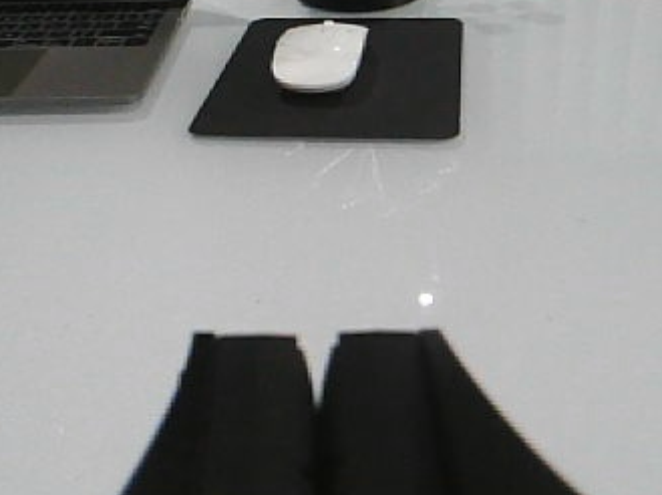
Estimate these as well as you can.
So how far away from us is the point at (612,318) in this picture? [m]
Approximately 0.428 metres.
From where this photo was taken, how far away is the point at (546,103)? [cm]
Approximately 61.4 centimetres.
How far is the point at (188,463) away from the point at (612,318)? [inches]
Approximately 14.2 inches.
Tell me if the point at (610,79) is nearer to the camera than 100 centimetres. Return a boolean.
True
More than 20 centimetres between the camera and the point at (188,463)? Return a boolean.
False
